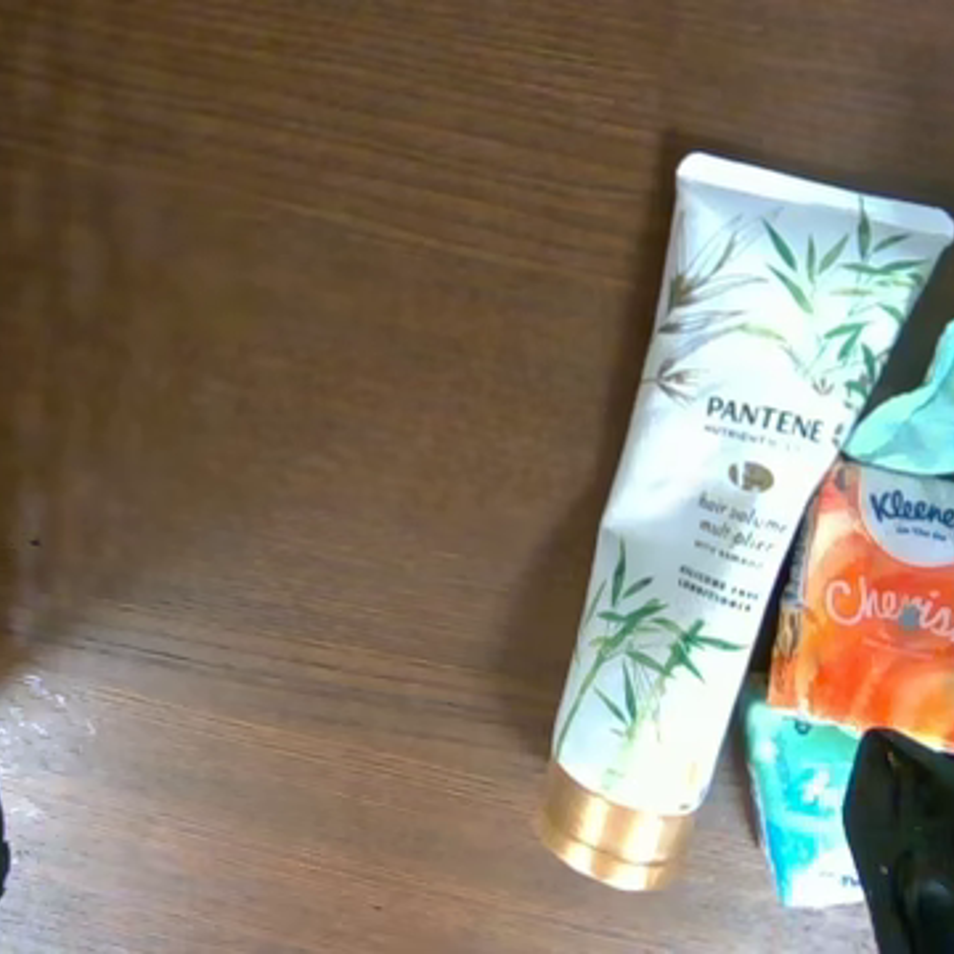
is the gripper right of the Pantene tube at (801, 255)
no
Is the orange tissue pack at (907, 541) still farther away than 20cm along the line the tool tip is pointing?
no
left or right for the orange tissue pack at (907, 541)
right
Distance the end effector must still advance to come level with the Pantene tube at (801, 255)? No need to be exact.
approx. 17cm
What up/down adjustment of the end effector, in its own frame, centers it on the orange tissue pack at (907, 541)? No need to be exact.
down: 5cm
